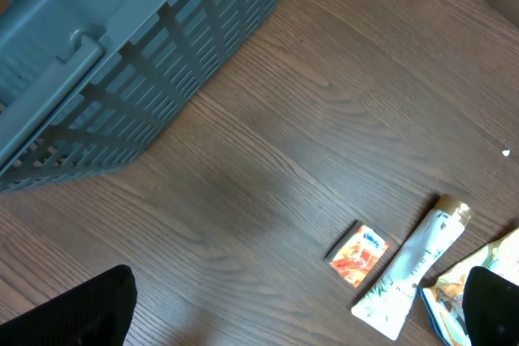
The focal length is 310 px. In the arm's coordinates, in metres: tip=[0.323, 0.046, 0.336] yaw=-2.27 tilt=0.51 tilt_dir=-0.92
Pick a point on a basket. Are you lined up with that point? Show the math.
Basket: at (96, 73)
Going straight down, the gripper lands at: (265, 207)
Error right in the picture ~ -0.111 m
Error up in the picture ~ 0.098 m
Picture right, in the arm's axes = (cos(yaw), sin(yaw)) = (cos(-2.27), sin(-2.27)) = (-0.644, -0.765)
Picture up, in the arm's axes = (-sin(yaw), cos(yaw)) = (0.765, -0.644)
Move = error right * picture right + error up * picture up = -0.111 * (-0.644, -0.765) + 0.098 * (0.765, -0.644) = (0.146, 0.022) m
Goal = tip + move = (0.323, 0.046) + (0.146, 0.022) = (0.469, 0.068) m
Length of the move = sqrt(0.146**2 + 0.022**2) = 0.148 m
Lined up (within 0.02 m)? 0.148 >= 0.02, so no
